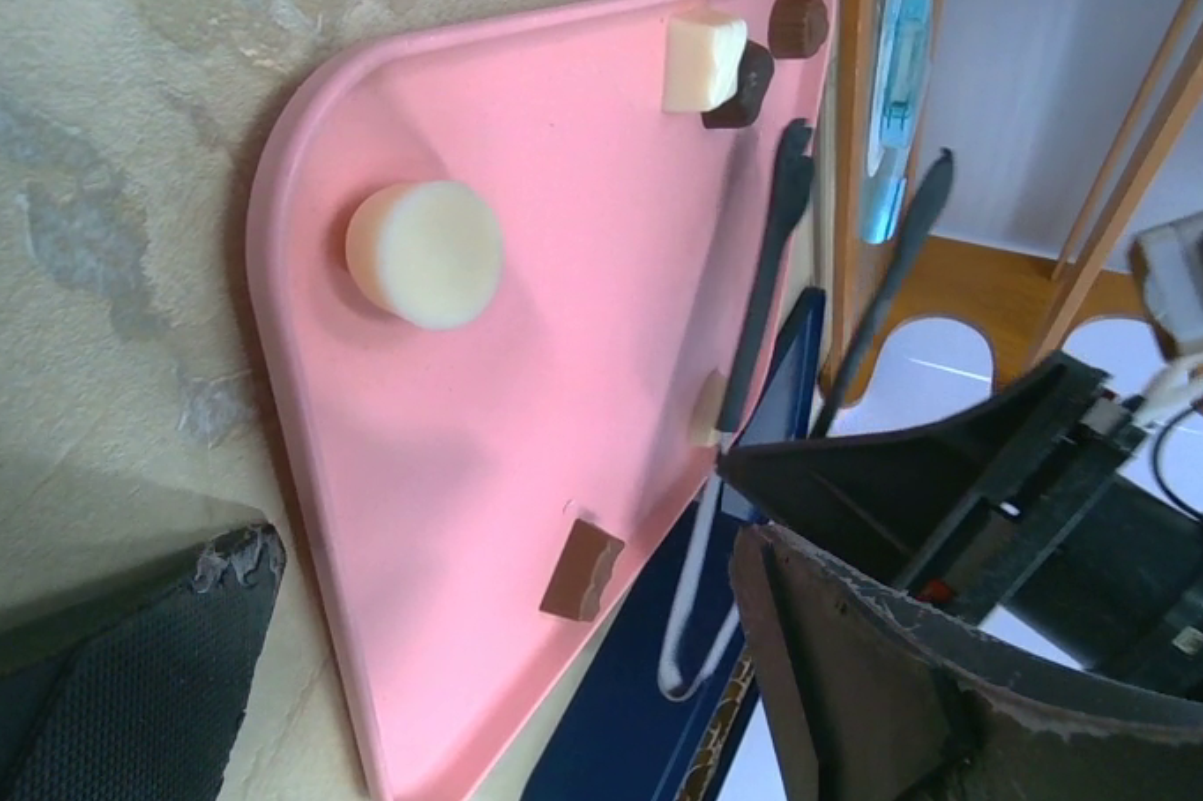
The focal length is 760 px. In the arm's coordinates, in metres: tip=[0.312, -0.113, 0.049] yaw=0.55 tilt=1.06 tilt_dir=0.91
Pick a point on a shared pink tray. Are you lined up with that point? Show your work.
Shared pink tray: pixel (489, 431)
Going straight down, the gripper lands at: (366, 479)
Offset right in the picture ≈ 0.046 m
Offset up in the picture ≈ -0.012 m (measured parallel to the ground, though from here the point appears above the landing spot)
Picture right, in the arm's axes = (cos(yaw), sin(yaw)) = (cos(0.55), sin(0.55)) = (0.853, 0.523)
Picture up, in the arm's axes = (-sin(yaw), cos(yaw)) = (-0.523, 0.853)
Move = offset right × picture right + offset up × picture up = 0.046 × (0.853, 0.523) + (-0.012) × (-0.523, 0.853) = (0.046, 0.014) m
Target = tip + move = (0.312, -0.113) + (0.046, 0.014) = (0.358, -0.099) m
Distance to move = √(0.046² + 0.014²) = 0.048 m
Lined up (within 0.02 m)? 0.048 ≥ 0.02, so no
